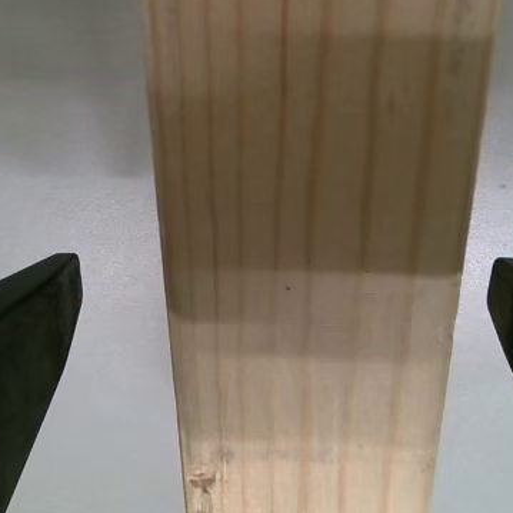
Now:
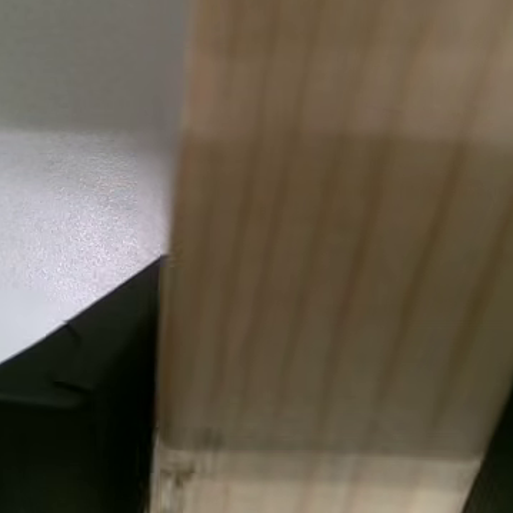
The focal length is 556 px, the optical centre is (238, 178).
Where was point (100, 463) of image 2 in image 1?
on the gripper
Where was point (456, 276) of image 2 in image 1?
moved
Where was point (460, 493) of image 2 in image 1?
moved
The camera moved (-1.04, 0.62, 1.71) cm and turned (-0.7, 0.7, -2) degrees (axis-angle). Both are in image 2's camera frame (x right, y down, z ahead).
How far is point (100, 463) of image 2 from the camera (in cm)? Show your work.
Same point in image 1: it moves with the camera, so can't triangulate
Depth ≈ 6.0 cm
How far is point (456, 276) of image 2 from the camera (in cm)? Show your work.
Same point in image 1: it moved, so can't triangulate
Depth ≈ 6.2 cm
